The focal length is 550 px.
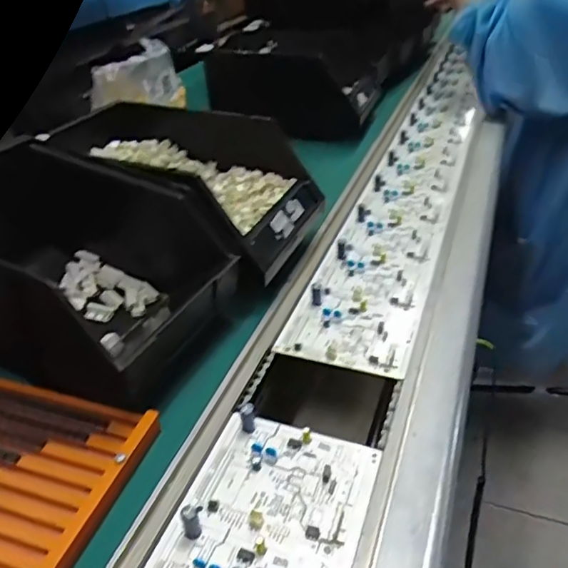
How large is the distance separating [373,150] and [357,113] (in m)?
0.152

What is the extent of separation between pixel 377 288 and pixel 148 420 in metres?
0.261

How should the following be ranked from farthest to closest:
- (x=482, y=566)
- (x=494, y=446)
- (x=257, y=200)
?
(x=494, y=446)
(x=482, y=566)
(x=257, y=200)

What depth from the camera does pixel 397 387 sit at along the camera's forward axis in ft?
1.419

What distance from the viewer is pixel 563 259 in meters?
1.066

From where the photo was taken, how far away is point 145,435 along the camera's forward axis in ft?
1.218

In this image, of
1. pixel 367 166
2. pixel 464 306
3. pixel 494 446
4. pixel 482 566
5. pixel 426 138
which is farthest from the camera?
pixel 494 446

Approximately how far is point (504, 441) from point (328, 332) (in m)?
1.003

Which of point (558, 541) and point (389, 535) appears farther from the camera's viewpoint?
point (558, 541)

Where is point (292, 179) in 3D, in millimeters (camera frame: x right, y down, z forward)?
(9, -109, 579)

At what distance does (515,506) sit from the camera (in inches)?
48.34

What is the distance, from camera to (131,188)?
47.0cm

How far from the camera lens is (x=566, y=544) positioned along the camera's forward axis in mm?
1117

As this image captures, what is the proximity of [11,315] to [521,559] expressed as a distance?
109.6 cm

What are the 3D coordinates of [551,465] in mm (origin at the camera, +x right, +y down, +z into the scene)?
(620, 421, 1286)

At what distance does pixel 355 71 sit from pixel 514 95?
297 mm

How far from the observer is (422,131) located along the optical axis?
2.952 feet

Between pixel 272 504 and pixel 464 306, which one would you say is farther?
pixel 464 306

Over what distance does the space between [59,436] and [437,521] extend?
0.819ft

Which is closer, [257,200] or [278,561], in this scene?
[278,561]

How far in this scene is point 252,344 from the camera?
460 millimetres

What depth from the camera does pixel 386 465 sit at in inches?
14.34

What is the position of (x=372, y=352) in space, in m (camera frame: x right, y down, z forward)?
(0.074, 0.058, 0.465)
